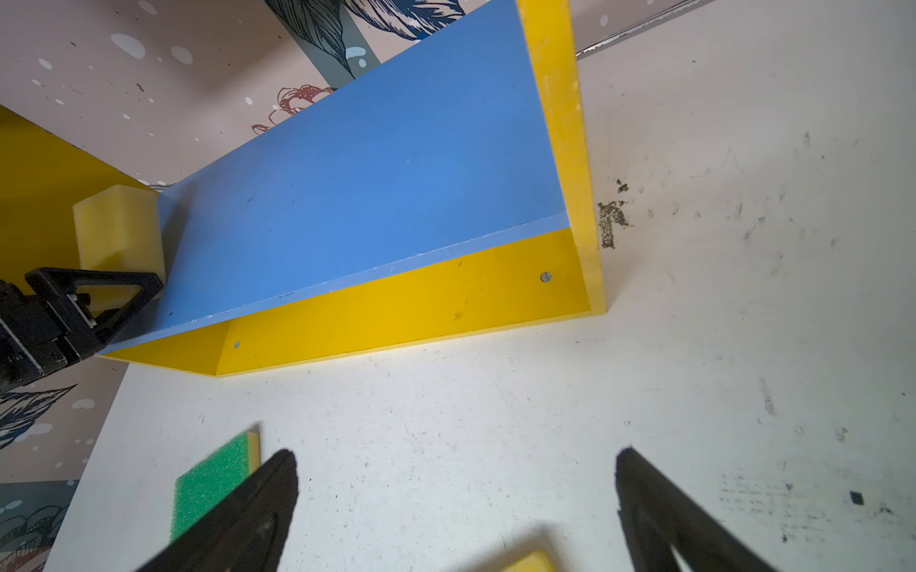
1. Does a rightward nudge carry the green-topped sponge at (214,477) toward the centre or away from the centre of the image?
toward the centre
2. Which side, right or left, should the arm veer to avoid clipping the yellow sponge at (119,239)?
right
